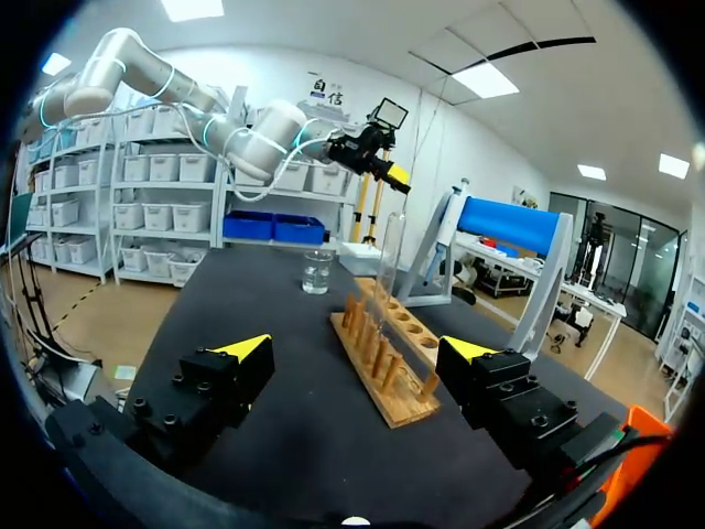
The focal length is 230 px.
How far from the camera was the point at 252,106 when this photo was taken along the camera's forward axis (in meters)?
1.837

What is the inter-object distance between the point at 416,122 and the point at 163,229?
3.013m

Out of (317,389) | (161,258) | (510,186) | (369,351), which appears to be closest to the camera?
(317,389)

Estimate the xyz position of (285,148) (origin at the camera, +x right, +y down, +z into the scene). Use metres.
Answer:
(-0.147, -0.225, 0.428)

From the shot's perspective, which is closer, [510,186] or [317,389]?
[317,389]

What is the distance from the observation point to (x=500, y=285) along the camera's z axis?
2.956 metres

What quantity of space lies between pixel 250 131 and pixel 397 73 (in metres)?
2.737

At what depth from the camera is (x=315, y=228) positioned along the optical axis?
186.4 centimetres

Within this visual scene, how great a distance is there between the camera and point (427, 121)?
2.580m

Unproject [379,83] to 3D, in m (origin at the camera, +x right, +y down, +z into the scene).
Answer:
(0.268, -2.086, 2.213)

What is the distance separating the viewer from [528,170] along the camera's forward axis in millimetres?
3634

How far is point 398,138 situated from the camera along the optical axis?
2.508 m

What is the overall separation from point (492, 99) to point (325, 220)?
8.751ft

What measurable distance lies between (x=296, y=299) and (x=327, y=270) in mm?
94

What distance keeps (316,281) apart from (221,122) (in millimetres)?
467

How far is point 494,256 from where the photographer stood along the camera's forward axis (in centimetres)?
176.8

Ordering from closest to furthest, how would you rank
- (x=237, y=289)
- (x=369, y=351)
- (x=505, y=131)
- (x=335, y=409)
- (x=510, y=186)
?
(x=335, y=409) < (x=369, y=351) < (x=237, y=289) < (x=505, y=131) < (x=510, y=186)

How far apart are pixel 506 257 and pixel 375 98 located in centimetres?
222.3

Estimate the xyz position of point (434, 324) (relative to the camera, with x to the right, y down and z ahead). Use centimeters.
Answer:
(16.1, 14.0, 45.2)

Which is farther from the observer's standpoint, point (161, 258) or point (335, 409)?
point (161, 258)

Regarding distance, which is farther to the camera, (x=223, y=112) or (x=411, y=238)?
(x=411, y=238)

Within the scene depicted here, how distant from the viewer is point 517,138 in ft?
9.464

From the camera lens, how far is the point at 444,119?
2.671 meters
